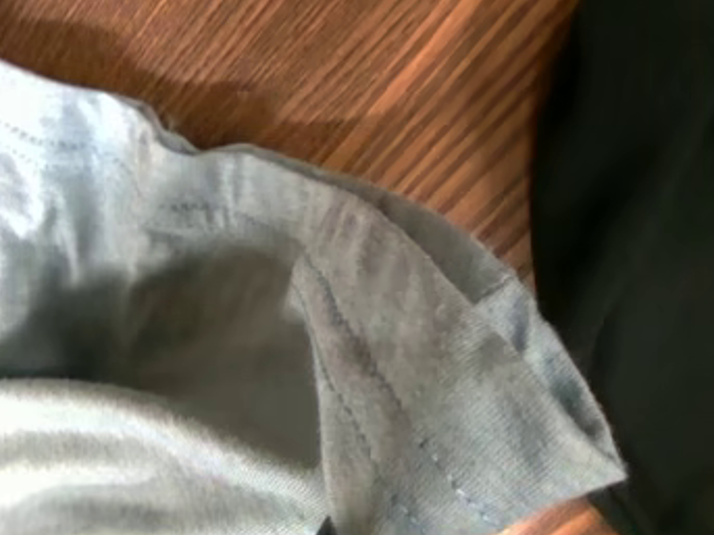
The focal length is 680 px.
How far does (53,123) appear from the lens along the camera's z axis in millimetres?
179

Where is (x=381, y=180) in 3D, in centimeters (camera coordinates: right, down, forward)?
(0.7, -2.3, 17.7)

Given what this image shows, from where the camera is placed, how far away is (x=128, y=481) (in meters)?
0.187

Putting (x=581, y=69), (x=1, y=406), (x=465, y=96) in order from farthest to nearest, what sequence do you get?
(x=1, y=406), (x=465, y=96), (x=581, y=69)

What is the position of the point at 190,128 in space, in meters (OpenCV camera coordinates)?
(-0.043, -0.036, 0.179)

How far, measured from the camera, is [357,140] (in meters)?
0.174

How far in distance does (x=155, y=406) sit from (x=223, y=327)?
2.9 cm

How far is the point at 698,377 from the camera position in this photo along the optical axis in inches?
6.94

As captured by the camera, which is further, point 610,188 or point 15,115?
point 15,115

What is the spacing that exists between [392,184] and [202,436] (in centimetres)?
8.2

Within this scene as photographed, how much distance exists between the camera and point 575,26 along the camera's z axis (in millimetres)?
157

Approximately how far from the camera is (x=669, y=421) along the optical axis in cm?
18.2

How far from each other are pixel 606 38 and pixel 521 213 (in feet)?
0.160

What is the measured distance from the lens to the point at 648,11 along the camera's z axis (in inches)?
5.36

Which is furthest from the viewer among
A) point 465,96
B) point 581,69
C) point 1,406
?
point 1,406

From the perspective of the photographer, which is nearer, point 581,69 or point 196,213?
point 581,69

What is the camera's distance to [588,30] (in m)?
0.144

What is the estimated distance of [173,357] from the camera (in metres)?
0.186

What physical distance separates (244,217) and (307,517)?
78mm

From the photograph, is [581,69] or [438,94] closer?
[581,69]

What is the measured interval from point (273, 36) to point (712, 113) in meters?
0.103

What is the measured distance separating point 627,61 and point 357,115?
0.064 m

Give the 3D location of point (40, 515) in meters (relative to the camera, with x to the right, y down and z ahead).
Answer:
(-0.094, 0.073, 0.197)
